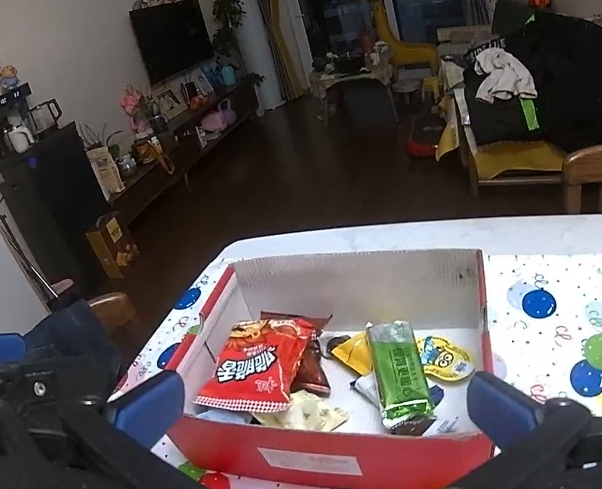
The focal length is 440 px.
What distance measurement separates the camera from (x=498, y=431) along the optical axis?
0.100 meters

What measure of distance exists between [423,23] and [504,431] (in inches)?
196.39

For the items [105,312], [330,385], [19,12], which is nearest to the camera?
[330,385]

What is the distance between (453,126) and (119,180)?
2.017 meters

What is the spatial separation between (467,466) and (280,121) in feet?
13.916

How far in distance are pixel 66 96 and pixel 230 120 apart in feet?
5.870

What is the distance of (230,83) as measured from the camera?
14.127 feet

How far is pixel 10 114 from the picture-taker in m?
2.042

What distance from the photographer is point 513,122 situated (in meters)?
1.729

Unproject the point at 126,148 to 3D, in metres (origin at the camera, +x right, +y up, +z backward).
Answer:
(-1.333, 0.739, -3.110)

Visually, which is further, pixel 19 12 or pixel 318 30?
pixel 318 30

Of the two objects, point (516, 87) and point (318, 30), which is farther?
point (318, 30)

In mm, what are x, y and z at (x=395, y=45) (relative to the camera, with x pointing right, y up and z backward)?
(981, 2159, -4300)

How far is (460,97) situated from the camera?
1816mm

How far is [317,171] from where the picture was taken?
2.925m

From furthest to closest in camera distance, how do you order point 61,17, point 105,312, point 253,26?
point 253,26 → point 61,17 → point 105,312

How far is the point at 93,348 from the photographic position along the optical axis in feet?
2.173

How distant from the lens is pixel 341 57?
11.251 feet

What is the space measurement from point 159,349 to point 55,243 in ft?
6.575

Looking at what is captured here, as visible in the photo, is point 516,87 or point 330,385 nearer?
point 330,385

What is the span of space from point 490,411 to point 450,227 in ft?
1.893

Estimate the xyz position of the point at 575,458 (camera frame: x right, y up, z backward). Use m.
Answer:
(0.057, -0.044, -0.070)

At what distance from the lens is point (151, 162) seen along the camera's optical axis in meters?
3.010
